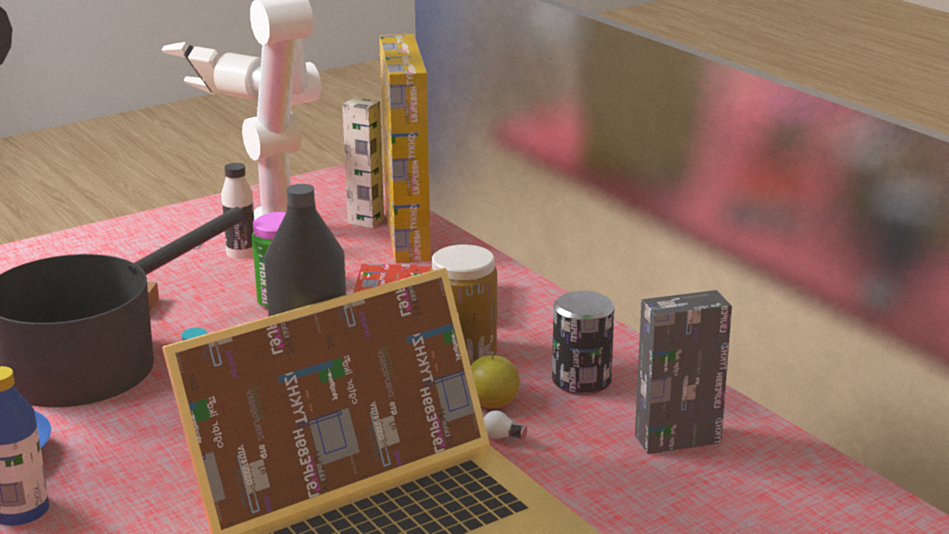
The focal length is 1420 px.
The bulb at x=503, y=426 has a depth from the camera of 1.6 m.
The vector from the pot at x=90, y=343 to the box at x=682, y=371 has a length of 0.7 m.
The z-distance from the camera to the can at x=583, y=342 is 1.7 m.
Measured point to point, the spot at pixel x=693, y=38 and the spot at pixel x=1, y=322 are 4.7 m apart.
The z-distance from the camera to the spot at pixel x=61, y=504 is 1.5 m.
